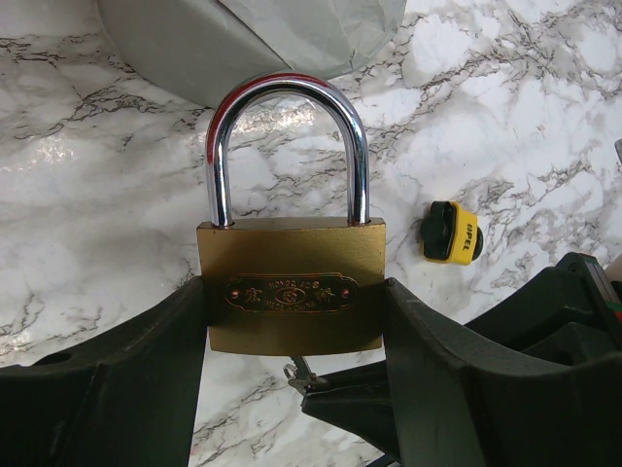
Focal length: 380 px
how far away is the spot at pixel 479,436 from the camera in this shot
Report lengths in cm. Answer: 6.1 cm
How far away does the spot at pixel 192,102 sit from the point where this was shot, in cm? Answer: 21.6 cm
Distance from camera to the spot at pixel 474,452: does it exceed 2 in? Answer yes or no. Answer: Yes
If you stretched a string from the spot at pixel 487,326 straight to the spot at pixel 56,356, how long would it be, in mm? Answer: 141 mm
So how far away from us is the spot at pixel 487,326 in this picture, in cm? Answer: 14.9 cm
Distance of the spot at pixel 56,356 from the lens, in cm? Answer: 7.5 cm
